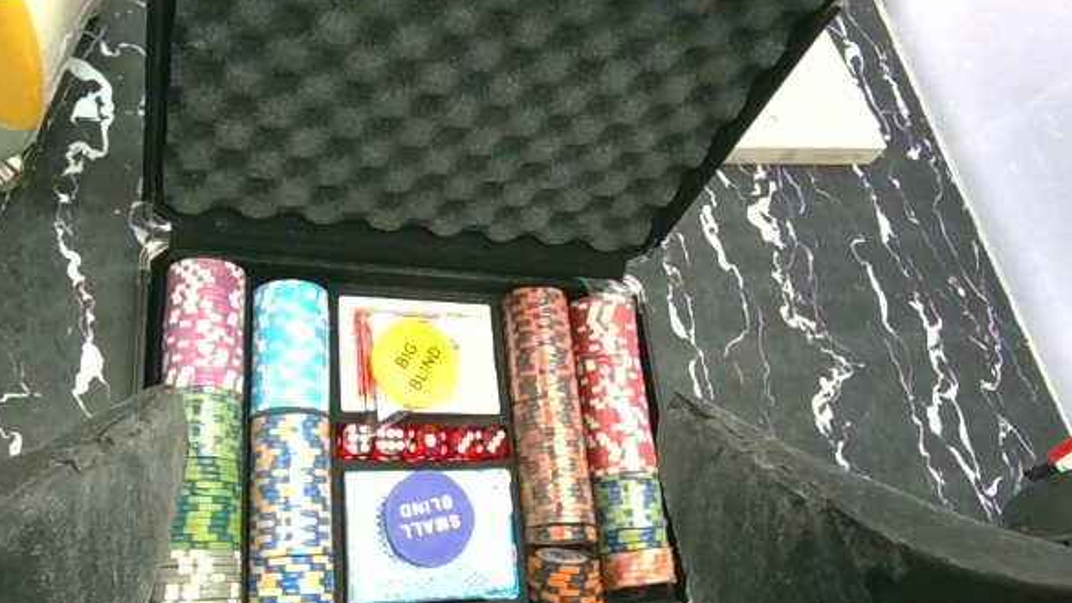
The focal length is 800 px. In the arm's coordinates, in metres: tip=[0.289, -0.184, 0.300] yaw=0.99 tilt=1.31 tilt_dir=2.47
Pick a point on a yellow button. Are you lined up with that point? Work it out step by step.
Yellow button: at (411, 350)
Going straight down, the gripper lands at: (243, 557)
Error right in the picture ≈ 0.078 m
Error up in the picture ≈ 0.111 m
Picture right, in the arm's axes = (cos(yaw), sin(yaw)) = (cos(0.99), sin(0.99)) = (0.549, 0.836)
Picture up, in the arm's axes = (-sin(yaw), cos(yaw)) = (-0.836, 0.549)
Move = error right × picture right + error up × picture up = 0.078 × (0.549, 0.836) + 0.111 × (-0.836, 0.549) = (-0.050, 0.126) m
Target = tip + move = (0.289, -0.184) + (-0.050, 0.126) = (0.239, -0.058) m
Distance to move = √((-0.050)² + 0.126²) = 0.136 m
Lined up (within 0.02 m)? 0.136 ≥ 0.02, so no
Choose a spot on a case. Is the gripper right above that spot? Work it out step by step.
Case: at (471, 54)
Going straight down, the gripper lands at: (243, 557)
Error right in the picture ≈ 0.065 m
Error up in the picture ≈ 0.210 m
Picture right, in the arm's axes = (cos(yaw), sin(yaw)) = (cos(0.99), sin(0.99)) = (0.549, 0.836)
Picture up, in the arm's axes = (-sin(yaw), cos(yaw)) = (-0.836, 0.549)
Move = error right × picture right + error up × picture up = 0.065 × (0.549, 0.836) + 0.210 × (-0.836, 0.549) = (-0.140, 0.170) m
Target = tip + move = (0.289, -0.184) + (-0.140, 0.170) = (0.149, -0.014) m
Distance to move = √((-0.140)² + 0.170²) = 0.220 m
Lined up (within 0.02 m)? 0.220 ≥ 0.02, so no
